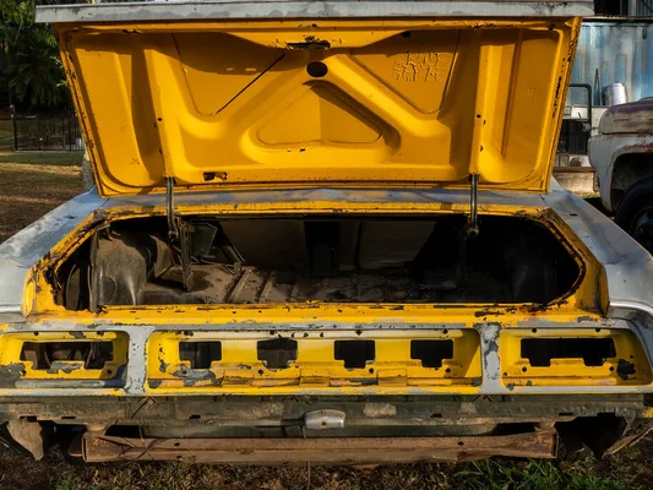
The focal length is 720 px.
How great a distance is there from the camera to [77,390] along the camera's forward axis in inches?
96.8

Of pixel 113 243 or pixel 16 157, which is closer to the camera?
pixel 113 243

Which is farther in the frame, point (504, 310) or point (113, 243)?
point (113, 243)

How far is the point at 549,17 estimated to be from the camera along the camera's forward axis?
8.55ft

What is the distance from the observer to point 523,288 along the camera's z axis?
317 cm

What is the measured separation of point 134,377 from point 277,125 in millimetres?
1274

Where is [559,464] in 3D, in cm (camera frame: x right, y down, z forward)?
(105, 99, 321)

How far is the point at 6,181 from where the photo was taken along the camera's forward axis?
45.7 ft

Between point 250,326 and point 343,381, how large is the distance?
0.37 metres

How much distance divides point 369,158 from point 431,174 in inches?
11.3

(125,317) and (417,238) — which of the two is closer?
(125,317)

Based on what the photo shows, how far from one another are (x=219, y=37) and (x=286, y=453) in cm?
165

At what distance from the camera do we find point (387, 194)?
3.09 m

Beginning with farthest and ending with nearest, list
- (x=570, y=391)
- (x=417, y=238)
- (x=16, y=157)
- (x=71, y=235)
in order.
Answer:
(x=16, y=157)
(x=417, y=238)
(x=71, y=235)
(x=570, y=391)

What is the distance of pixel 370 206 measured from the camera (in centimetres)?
295

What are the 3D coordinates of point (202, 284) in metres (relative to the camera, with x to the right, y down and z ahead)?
(-0.63, 0.20, 3.65)

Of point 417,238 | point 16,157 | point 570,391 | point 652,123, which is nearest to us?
point 570,391

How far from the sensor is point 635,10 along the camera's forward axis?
54.6 ft

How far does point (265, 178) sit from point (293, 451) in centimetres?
121

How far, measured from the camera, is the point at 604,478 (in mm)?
3125

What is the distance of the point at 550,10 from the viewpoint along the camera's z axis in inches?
102

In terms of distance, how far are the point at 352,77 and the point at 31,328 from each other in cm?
159

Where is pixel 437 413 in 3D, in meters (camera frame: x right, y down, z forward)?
(0.38, 0.58, 2.46)
